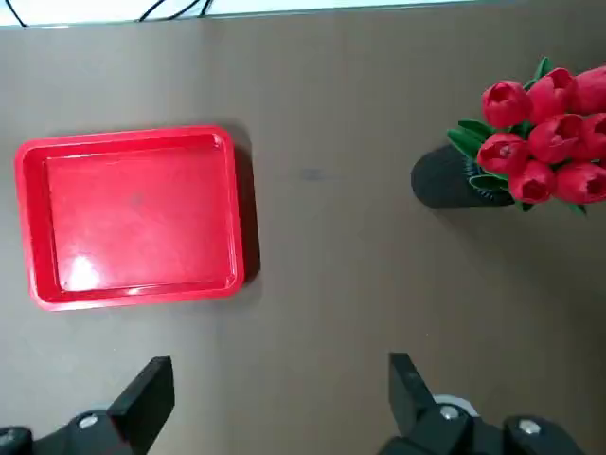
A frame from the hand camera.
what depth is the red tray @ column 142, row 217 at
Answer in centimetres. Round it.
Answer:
Around 59 centimetres
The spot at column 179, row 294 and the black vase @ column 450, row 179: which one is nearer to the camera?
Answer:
The black vase @ column 450, row 179
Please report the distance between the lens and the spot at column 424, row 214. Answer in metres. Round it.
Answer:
Around 0.60 metres
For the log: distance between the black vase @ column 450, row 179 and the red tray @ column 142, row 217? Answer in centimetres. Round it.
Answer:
Around 46 centimetres
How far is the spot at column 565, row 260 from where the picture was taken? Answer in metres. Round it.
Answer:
Around 0.61 metres
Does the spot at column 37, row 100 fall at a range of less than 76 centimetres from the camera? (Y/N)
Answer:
Y
